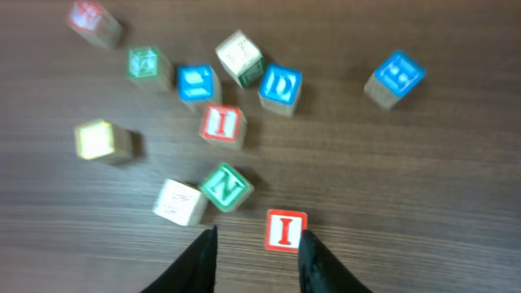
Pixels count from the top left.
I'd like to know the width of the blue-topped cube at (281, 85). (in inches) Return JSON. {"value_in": 1.3}
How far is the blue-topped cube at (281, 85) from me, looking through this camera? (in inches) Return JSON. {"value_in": 8.8}
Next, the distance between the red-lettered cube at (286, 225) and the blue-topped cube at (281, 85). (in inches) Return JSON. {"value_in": 4.5}
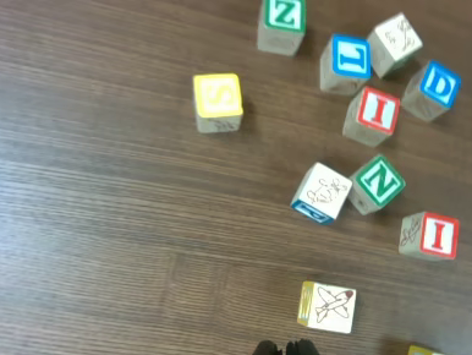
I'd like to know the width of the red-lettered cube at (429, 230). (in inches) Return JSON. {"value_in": 1.6}
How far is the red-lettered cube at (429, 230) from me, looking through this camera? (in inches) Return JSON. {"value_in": 11.4}
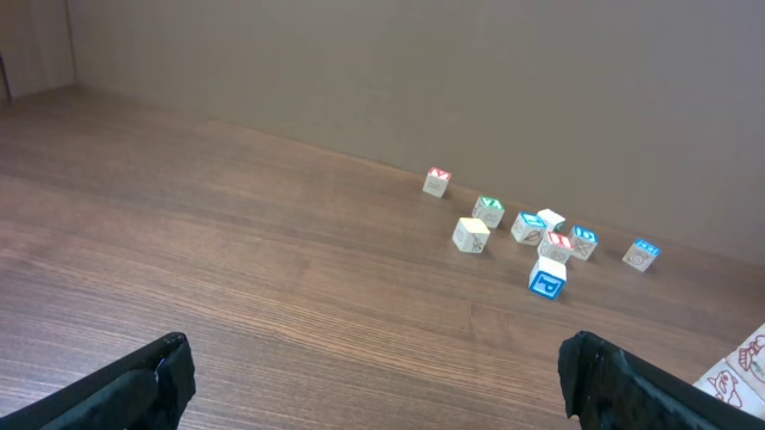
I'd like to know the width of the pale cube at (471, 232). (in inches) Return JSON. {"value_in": 1.5}
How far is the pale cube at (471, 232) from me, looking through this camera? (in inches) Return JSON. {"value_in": 17.9}
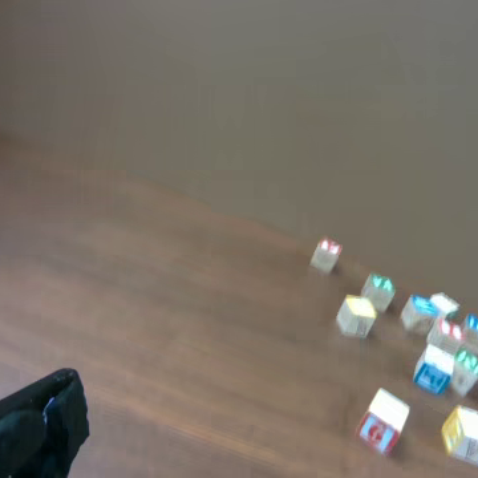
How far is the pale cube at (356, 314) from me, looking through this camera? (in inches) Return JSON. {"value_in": 18.2}
